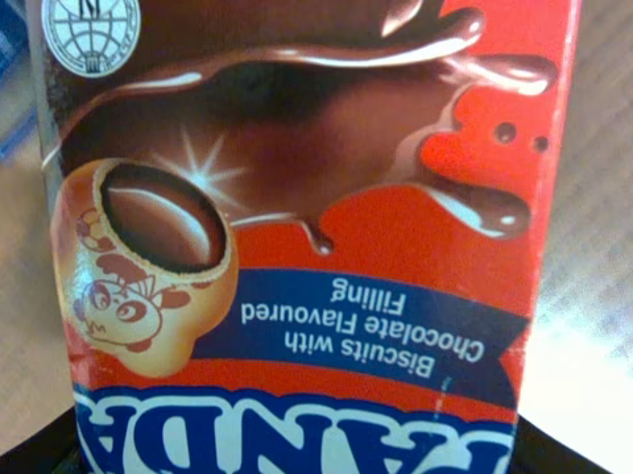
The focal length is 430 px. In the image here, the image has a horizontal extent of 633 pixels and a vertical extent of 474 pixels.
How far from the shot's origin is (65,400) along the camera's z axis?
11.0cm

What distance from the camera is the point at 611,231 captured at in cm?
9.2

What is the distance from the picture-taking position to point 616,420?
0.103m

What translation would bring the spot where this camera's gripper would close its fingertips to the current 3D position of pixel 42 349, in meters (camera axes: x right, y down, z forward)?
(-0.064, -0.005, 0.012)

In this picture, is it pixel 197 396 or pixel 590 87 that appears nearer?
pixel 197 396

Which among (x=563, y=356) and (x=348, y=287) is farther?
(x=563, y=356)

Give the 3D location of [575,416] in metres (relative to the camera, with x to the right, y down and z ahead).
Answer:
(0.059, 0.041, 0.103)

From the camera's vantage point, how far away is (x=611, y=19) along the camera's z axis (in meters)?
0.083

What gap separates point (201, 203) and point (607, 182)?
8.2 cm

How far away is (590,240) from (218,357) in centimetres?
8.1

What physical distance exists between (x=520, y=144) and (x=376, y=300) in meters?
0.025

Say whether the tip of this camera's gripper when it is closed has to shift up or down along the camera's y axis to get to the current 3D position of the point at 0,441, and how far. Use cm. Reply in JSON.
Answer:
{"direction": "down", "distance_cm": 2.5}

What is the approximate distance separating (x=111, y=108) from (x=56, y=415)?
10.1 centimetres

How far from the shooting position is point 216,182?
52mm

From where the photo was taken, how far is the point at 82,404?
56 millimetres

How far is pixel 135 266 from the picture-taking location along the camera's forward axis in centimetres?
5.3

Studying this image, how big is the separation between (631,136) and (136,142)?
0.091 meters

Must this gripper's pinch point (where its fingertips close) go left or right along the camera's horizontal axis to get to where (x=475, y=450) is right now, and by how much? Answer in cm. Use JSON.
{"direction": "right", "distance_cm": 2.9}

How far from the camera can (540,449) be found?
0.060 metres

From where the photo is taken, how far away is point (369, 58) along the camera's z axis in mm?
50

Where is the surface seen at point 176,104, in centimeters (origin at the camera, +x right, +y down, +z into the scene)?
(-1.7, -1.6, 5.0)

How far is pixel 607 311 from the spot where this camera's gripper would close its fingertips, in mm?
73

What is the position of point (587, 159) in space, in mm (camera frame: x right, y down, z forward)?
(54, -15, 89)

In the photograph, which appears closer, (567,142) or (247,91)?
(247,91)

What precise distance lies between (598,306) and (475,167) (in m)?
0.064
